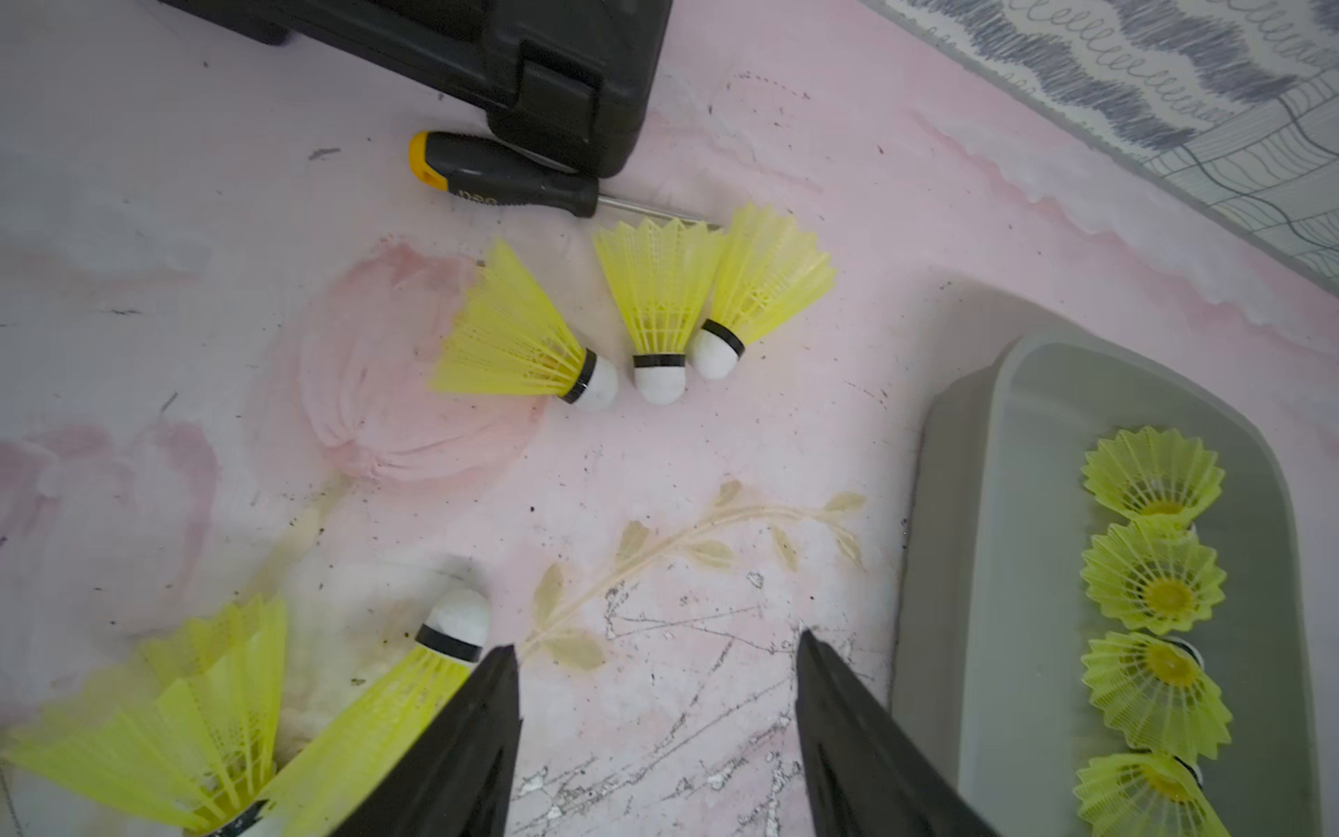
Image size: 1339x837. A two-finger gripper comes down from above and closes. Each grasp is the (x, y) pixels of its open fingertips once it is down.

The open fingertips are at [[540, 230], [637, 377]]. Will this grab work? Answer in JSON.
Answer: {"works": false, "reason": "misses"}

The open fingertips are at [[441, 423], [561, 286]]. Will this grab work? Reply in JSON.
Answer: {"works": true}

